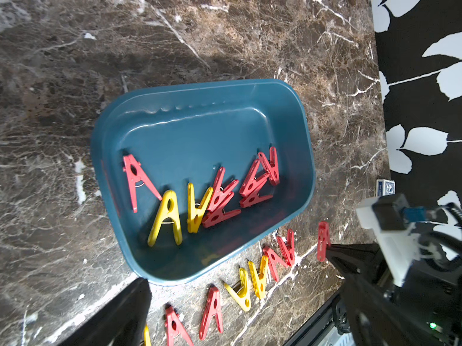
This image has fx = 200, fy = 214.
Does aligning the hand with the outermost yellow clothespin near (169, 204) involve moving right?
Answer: No
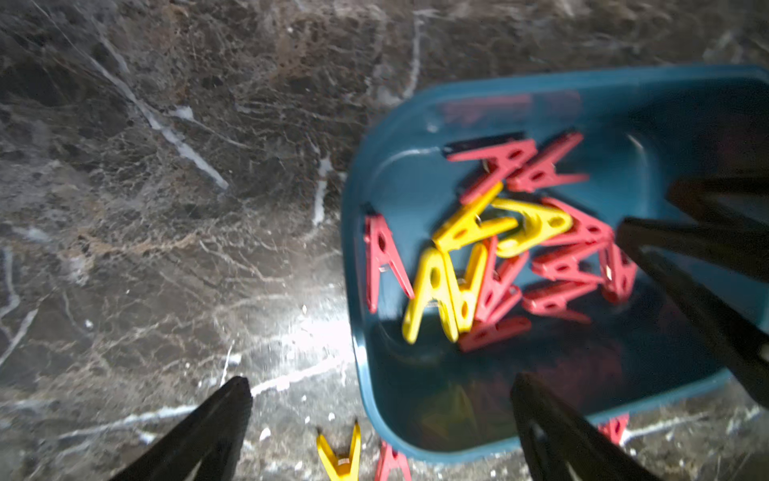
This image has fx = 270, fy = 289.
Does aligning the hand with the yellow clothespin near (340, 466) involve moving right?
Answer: No
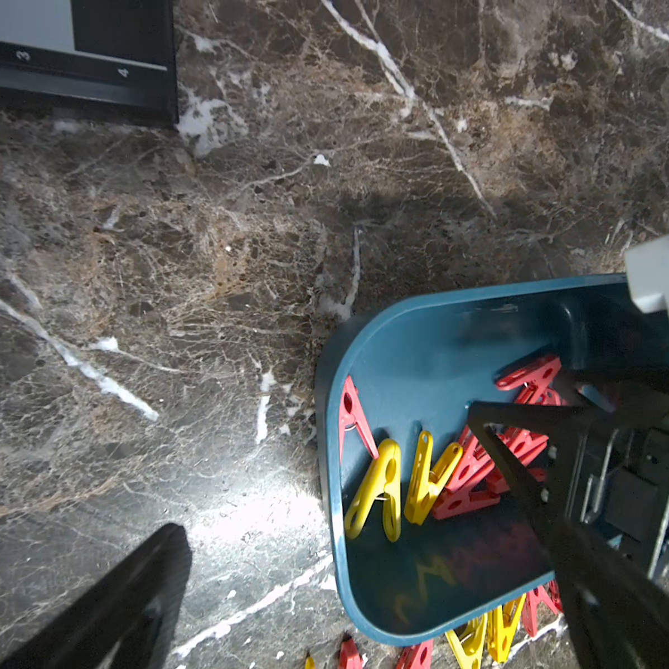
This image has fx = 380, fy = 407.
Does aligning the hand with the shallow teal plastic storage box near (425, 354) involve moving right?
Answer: Yes
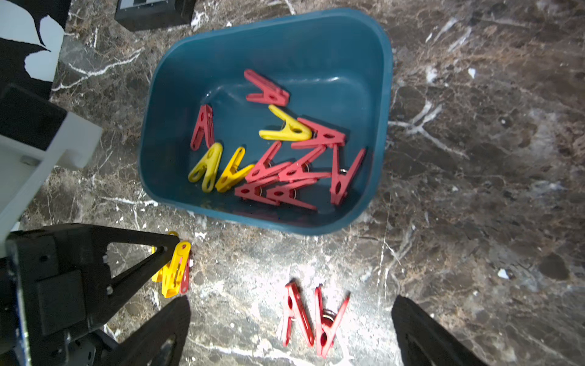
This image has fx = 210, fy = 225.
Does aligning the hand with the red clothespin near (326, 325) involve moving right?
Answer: Yes
